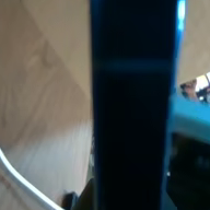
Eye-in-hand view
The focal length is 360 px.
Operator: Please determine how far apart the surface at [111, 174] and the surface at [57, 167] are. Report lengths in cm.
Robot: 73.0 cm.
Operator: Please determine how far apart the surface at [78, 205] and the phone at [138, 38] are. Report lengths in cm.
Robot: 4.5 cm.
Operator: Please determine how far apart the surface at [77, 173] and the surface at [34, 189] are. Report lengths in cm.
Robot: 19.6 cm.
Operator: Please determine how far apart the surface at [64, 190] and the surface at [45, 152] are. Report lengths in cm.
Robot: 9.0 cm.
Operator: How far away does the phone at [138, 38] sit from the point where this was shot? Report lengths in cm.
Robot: 4.7 cm.
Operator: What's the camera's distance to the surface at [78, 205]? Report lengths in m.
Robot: 0.079 m.
